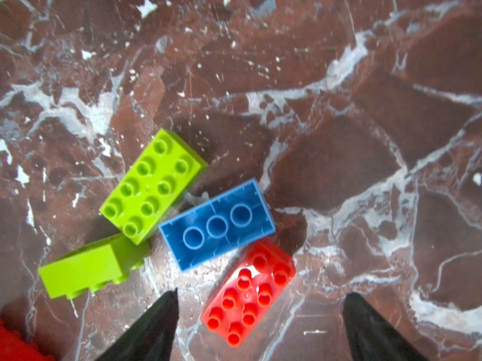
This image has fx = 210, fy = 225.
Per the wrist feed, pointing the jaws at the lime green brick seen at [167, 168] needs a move up.
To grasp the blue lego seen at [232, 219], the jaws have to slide left.
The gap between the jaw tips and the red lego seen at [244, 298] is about forty-two millimetres.
